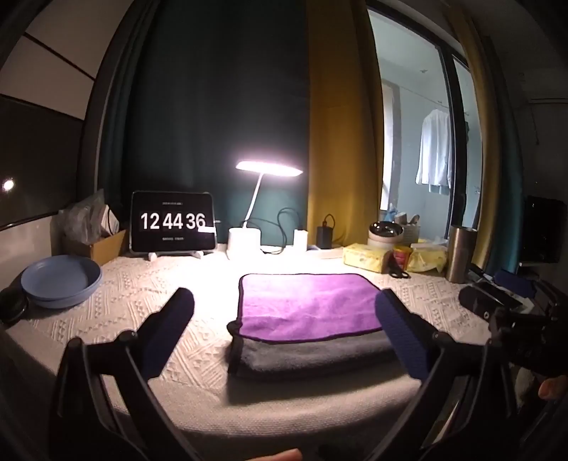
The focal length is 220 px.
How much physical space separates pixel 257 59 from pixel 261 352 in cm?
75.8

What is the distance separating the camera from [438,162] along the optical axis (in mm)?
1543

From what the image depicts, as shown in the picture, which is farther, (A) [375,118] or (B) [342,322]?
(A) [375,118]

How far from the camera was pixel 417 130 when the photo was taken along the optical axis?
1.962 meters

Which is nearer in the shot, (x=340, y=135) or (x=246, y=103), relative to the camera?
(x=246, y=103)

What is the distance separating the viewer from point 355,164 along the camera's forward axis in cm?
64.7

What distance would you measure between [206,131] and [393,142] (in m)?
2.340

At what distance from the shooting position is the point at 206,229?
23.47 inches

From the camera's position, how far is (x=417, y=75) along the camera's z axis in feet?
5.785

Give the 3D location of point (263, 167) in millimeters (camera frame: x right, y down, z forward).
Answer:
(-43, -142, 487)

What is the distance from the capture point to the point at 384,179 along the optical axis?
234.9cm

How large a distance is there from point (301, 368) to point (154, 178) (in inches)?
25.07

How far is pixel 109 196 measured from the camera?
0.511m

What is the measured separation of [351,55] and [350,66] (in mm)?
49

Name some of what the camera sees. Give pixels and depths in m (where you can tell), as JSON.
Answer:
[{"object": "blue plate", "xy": [60, 280]}, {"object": "towel", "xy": [304, 312], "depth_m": 0.338}]

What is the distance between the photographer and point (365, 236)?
732 millimetres

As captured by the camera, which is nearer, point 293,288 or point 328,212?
point 293,288

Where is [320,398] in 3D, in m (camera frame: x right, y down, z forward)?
(0.040, 0.176, 0.174)
